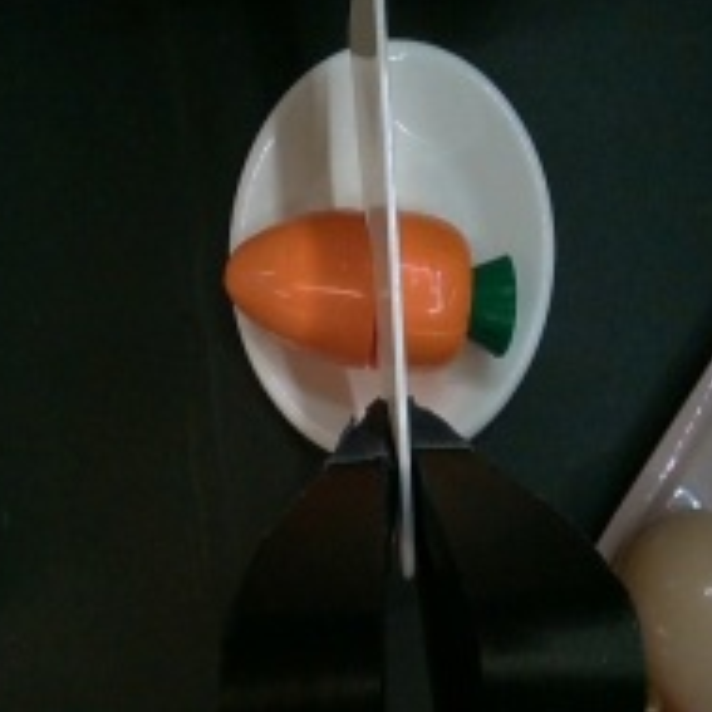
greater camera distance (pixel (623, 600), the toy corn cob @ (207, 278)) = no toy corn cob in view
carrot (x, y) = (356, 280)
